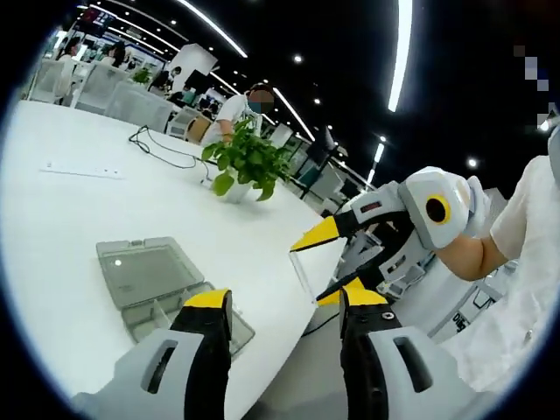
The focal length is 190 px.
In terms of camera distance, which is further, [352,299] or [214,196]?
[214,196]

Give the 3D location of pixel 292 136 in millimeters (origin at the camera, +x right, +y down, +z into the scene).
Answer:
(266, -2248, 5367)

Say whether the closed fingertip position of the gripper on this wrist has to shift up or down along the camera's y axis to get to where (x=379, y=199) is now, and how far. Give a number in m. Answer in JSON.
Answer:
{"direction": "up", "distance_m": 0.068}

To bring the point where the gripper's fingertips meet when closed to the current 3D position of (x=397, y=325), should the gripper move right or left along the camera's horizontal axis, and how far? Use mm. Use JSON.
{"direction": "right", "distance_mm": 46}

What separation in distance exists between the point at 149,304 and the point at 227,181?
1.659 ft

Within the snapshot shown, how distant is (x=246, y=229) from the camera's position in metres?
0.600

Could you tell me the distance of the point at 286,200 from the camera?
140.4 centimetres

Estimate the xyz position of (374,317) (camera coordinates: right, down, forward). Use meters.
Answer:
(0.042, 0.050, 0.067)

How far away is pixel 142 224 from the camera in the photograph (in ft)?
0.981

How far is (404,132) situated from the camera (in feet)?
9.779

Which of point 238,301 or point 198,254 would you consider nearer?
point 238,301

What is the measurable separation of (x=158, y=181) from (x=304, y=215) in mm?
1032

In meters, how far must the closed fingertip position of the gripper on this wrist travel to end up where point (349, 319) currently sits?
0.053

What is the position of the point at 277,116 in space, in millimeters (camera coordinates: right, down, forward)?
(-203, -2997, 5465)

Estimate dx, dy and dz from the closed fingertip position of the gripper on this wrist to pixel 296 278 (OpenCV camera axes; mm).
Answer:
(33, 152, 412)

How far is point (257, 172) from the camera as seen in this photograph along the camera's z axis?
0.645m

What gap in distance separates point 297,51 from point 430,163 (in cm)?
368.6

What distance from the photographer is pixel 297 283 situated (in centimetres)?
50.3

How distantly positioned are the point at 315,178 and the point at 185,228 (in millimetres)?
1827

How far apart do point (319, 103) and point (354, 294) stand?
199.71 inches

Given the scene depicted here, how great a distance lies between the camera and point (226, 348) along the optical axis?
6.8 centimetres

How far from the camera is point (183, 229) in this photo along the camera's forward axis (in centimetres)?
38.6

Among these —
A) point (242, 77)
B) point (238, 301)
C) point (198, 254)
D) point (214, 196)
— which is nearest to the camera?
point (238, 301)

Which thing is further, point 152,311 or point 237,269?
point 237,269

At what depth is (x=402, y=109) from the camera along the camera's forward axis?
244.9 cm

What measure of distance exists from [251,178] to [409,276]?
2.274 metres

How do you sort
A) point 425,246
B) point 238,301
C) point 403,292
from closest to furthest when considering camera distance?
point 425,246 < point 238,301 < point 403,292
